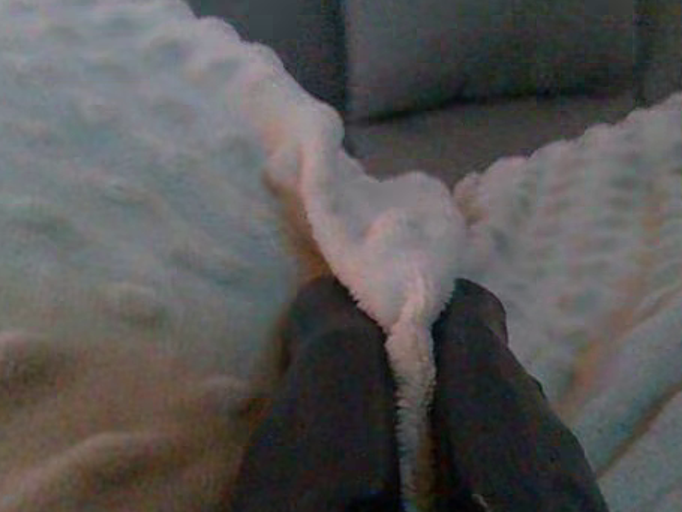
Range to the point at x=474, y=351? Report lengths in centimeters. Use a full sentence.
The distance between the lens and the point at x=474, y=351 is 7.0cm.
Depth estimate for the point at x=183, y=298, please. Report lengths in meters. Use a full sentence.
The camera is separated from the point at x=183, y=298 by 0.087m.
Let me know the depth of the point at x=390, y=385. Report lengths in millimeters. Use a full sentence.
In this image, the depth of the point at x=390, y=385 is roughly 68mm.
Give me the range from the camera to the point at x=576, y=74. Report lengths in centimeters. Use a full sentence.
In this image, the depth of the point at x=576, y=74 is roughly 91.5cm.
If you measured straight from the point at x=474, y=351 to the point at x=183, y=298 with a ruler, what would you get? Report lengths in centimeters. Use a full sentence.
The actual distance between the point at x=474, y=351 and the point at x=183, y=298 is close to 4.2cm.
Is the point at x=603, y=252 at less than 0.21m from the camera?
yes
